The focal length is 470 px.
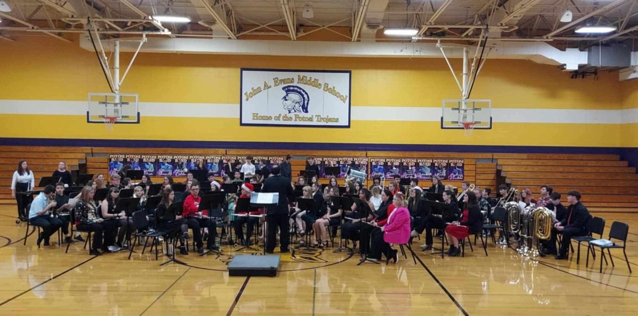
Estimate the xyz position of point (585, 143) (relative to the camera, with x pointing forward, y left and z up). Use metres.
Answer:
(20.11, -11.29, 0.61)

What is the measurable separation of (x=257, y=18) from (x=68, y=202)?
1070 centimetres

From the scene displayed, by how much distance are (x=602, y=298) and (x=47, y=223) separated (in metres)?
10.6

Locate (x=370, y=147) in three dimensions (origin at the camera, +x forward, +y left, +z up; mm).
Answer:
(19719, -2134, 442)

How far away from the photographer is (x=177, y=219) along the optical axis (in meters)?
9.66

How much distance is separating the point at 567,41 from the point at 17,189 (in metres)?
20.5

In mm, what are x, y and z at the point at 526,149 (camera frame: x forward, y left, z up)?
(19922, -8701, 357)

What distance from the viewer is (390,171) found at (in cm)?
1948

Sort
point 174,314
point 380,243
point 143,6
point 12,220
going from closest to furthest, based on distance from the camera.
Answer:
point 174,314, point 380,243, point 12,220, point 143,6

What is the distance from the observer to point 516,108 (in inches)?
781

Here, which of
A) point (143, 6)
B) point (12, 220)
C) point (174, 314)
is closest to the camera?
point (174, 314)

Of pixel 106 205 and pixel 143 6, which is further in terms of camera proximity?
pixel 143 6

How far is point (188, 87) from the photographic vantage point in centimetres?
1952

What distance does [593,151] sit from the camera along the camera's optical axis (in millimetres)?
20156

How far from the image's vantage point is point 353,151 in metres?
19.6

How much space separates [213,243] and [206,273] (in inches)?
73.8

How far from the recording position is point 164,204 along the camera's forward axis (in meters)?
9.68

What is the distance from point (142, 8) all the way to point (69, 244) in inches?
395

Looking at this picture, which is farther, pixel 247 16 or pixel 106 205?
pixel 247 16

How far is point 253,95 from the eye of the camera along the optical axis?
1955 cm

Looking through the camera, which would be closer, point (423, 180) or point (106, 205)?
point (106, 205)

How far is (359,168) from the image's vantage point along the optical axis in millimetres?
19391

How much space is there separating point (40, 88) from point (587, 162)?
74.2ft
